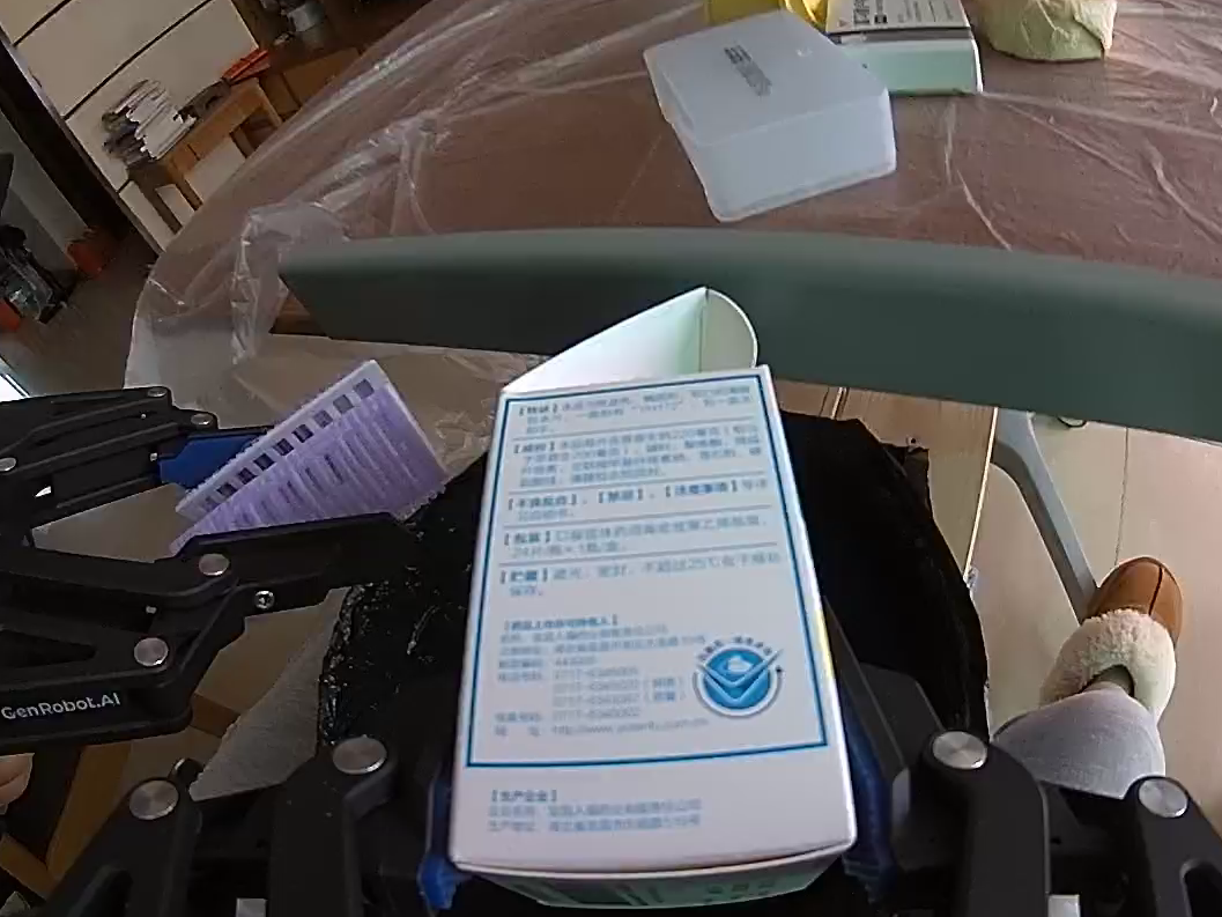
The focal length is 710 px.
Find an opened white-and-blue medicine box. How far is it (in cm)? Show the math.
Pixel: (649, 597)
Endpoints: (468, 629), (815, 582)
Size in pixels = sqrt((815 - 468)^2 + (629 - 582)^2) = 350 px
Physical size ≈ 4.4 cm
Depth = focal length * physical size / size in pixels = 710 * 4.4 / 350 = 8.9 cm
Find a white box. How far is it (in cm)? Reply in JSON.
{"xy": [770, 123], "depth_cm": 16.2}
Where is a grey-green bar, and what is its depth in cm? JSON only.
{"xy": [811, 331], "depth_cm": 15.1}
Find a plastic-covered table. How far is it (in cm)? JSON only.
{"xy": [1157, 157], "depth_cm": 15.4}
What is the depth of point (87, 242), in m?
2.710
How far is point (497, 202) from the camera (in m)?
0.224
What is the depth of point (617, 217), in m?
0.198
